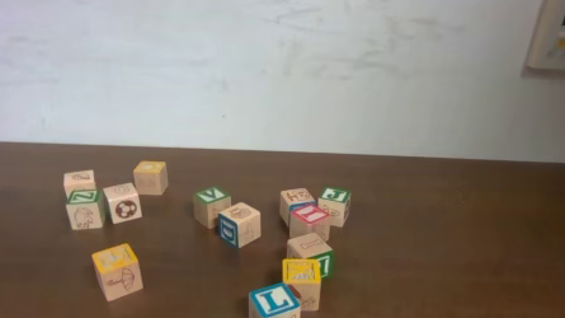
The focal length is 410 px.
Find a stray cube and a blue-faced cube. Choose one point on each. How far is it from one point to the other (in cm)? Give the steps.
Stray cube: pixel (274, 316), depth ≈ 29.2 cm
Blue-faced cube: pixel (239, 219), depth ≈ 39.9 cm
Difference across the image ≈ 7.5 cm
Depth difference = 39.9 − 29.2 = 10.7 cm
Distance = √(difference across the image² + depth difference²) = √(7.5² + 10.7²) = 13.1 cm
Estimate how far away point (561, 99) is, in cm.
58.9
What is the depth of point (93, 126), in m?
0.602
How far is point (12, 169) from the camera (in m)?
0.534
